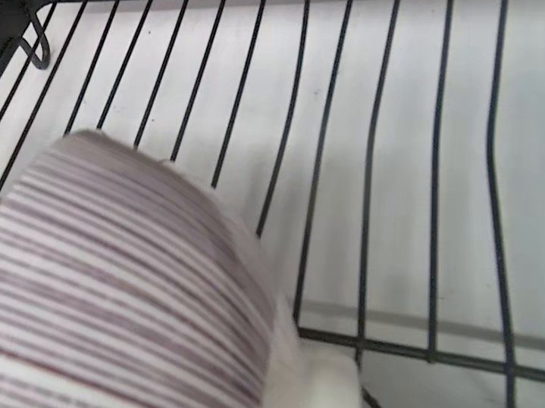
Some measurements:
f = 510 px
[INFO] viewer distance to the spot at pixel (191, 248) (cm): 7.8
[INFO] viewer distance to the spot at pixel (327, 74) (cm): 21.7
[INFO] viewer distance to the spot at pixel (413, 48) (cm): 22.3
